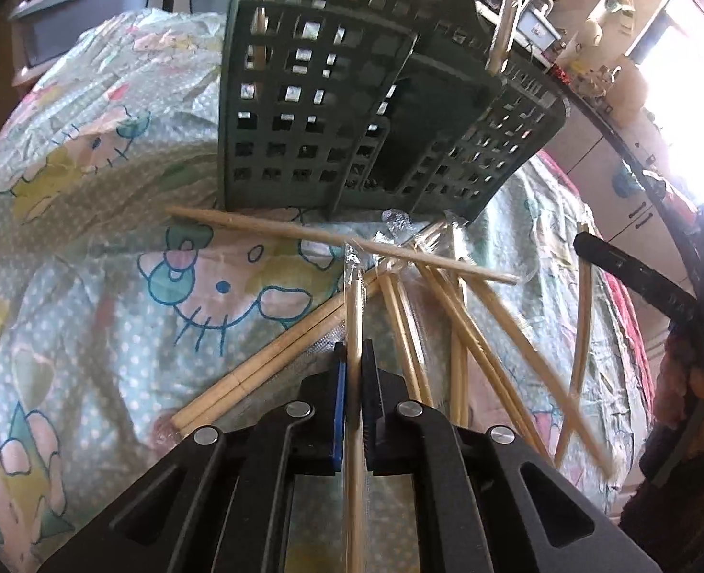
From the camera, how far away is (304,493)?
9.3 cm

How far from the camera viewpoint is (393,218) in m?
0.173

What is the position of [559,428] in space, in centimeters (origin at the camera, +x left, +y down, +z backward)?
(-14.4, 9.9, -15.0)

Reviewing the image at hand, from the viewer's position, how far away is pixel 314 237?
5.48 inches

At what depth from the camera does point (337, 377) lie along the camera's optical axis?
0.096 m

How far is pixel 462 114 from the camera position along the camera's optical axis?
11.5 cm

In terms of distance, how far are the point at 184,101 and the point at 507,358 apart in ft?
0.943

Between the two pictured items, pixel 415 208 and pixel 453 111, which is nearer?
pixel 453 111

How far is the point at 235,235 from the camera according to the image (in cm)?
13.2

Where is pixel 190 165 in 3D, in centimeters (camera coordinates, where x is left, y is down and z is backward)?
(9.3, -7.0, -14.2)

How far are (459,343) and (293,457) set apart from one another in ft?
0.352

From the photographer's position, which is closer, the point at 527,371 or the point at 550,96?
the point at 550,96

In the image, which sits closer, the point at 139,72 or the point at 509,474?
the point at 509,474

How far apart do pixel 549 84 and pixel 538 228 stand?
0.156 meters

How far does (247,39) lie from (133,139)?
0.124 m

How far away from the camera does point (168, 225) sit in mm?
121

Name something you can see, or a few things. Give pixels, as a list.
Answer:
- cartoon-cat cloth [85, 264]

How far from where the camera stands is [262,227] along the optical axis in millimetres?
133
